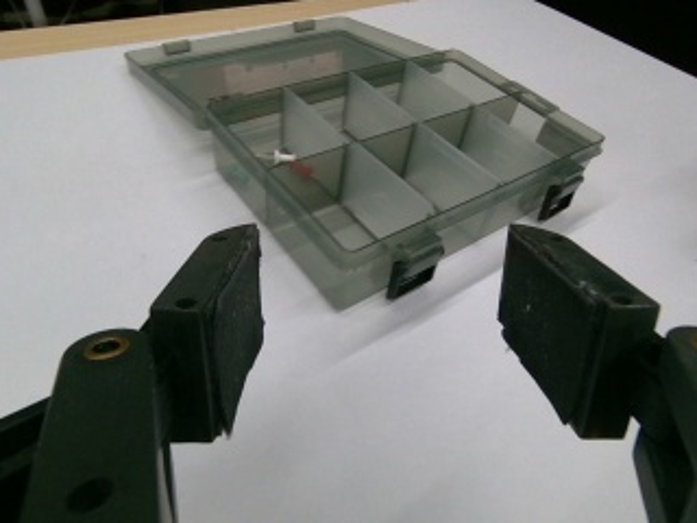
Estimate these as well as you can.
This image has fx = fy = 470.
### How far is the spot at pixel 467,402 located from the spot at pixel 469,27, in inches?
17.1 in

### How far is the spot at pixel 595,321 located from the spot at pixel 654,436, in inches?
0.7 in

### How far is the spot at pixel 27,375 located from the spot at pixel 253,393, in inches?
3.3 in

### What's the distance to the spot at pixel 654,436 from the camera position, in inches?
2.8 in

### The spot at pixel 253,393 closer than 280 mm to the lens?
yes

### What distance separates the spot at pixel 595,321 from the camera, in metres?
0.074 m

